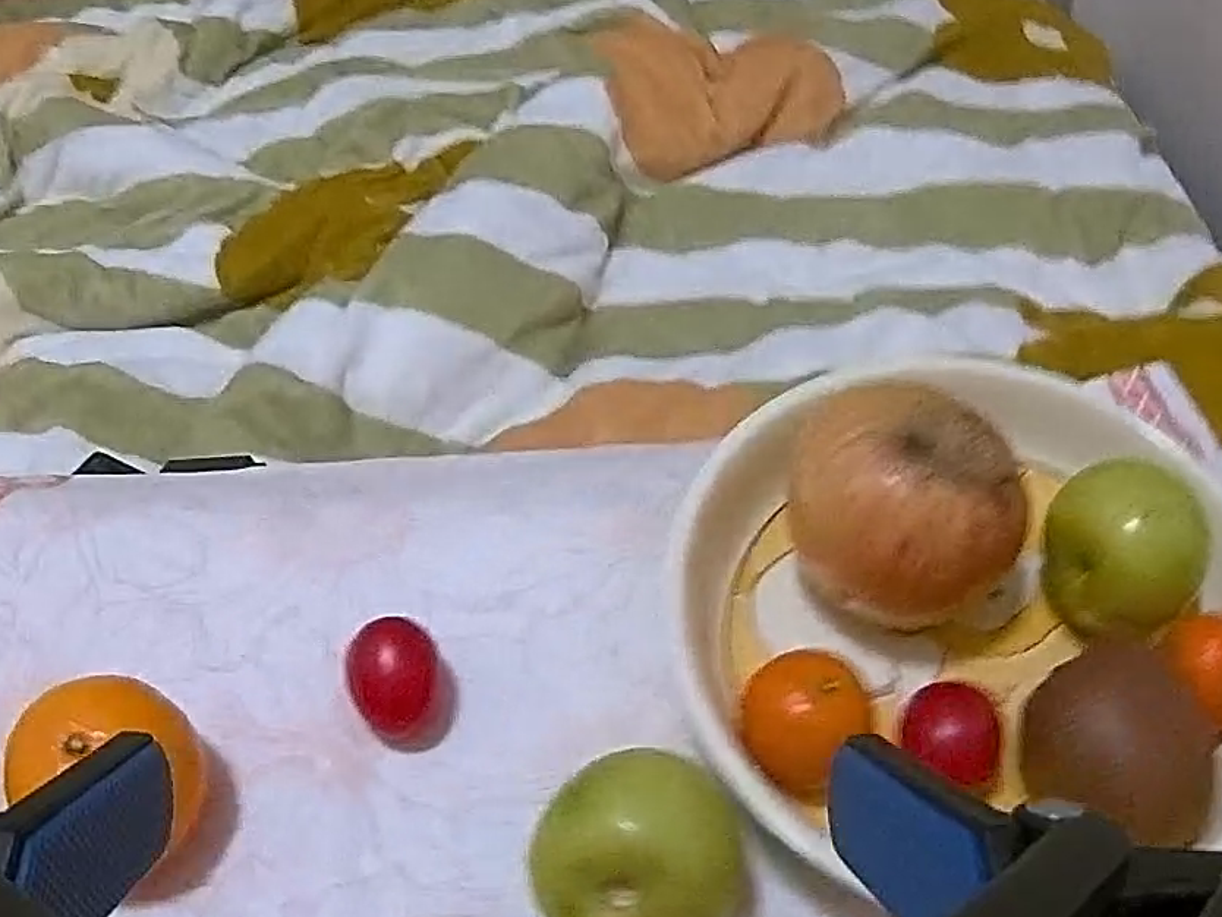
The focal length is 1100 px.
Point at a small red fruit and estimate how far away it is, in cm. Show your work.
Position in the image: (396, 674)
Endpoints: (392, 617), (392, 741)
Size in the image = 741 − 617 = 124 px
Real size ≈ 3.6 cm
Depth = focal length × real size ÷ size in the image = 1100 × 3.6 ÷ 124 = 31.9 cm
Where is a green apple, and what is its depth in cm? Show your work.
Position in the image: (638, 854)
Endpoints: (526, 867), (745, 845)
Size in the image = √((745 − 526)² + (867 − 845)²) = 220 px
Real size ≈ 5.3 cm
Depth = focal length × real size ÷ size in the image = 1100 × 5.3 ÷ 220 = 26.5 cm
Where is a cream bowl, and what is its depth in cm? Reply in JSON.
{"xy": [715, 525], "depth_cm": 32.7}
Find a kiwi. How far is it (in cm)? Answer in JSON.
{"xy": [1121, 744], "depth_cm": 24.5}
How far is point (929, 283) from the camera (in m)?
0.698
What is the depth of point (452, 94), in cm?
90.3
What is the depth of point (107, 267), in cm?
78.3
